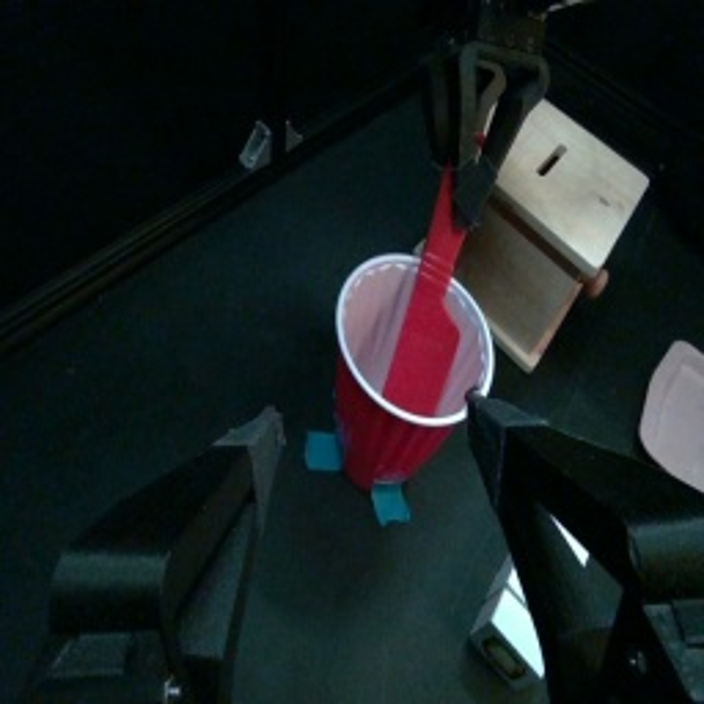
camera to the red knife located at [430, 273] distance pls roughly 28.2 centimetres
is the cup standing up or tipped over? It's standing upright.
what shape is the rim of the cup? The rim is round.
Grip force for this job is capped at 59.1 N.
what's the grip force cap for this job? The grip force is capped at 59.1 N.
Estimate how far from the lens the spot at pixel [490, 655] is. roughly 27.5 centimetres
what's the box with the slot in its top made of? Wood, by the look of it
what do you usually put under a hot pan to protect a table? A trivet
